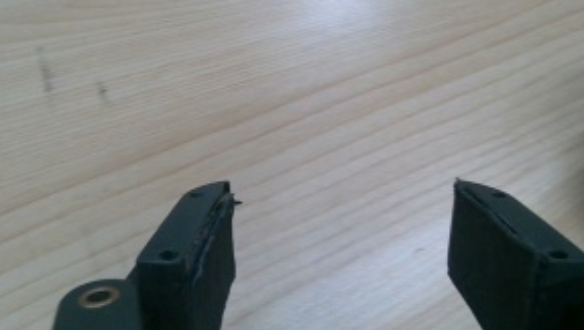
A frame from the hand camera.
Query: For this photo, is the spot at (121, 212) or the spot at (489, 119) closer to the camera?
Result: The spot at (121, 212), by the look of it.
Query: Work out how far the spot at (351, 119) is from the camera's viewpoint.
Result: 19.2 cm.
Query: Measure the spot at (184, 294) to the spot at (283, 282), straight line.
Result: About 8.5 cm apart.
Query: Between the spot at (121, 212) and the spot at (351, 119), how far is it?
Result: About 10.0 cm.
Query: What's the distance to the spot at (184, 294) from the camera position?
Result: I'd estimate 7.0 cm.
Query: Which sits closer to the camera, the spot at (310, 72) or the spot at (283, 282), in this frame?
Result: The spot at (283, 282) is closer.
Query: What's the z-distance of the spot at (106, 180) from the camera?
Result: Looks like 17.0 cm.
